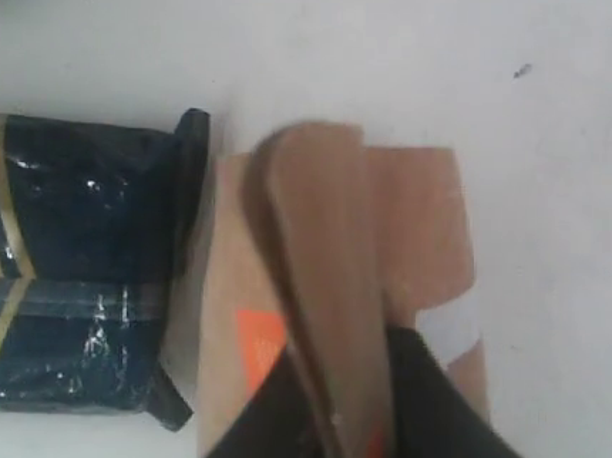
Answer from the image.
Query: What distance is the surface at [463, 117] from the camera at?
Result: The camera sees the surface at [463, 117] at a depth of 9.7 inches.
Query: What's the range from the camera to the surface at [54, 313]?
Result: The range from the camera to the surface at [54, 313] is 8.2 inches.
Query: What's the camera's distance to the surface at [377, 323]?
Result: Measured from the camera, the surface at [377, 323] is 3.9 inches away.
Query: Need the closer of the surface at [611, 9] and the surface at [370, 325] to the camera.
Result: Comparing the surface at [611, 9] and the surface at [370, 325], the smaller distance from the camera belongs to the surface at [370, 325].
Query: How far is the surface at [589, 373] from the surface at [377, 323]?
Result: From the surface at [589, 373] to the surface at [377, 323] it is 7.4 inches.
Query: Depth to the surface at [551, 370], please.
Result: The photo places the surface at [551, 370] at a depth of 10.1 inches.
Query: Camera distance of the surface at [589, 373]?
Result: The camera sees the surface at [589, 373] at a depth of 10.2 inches.
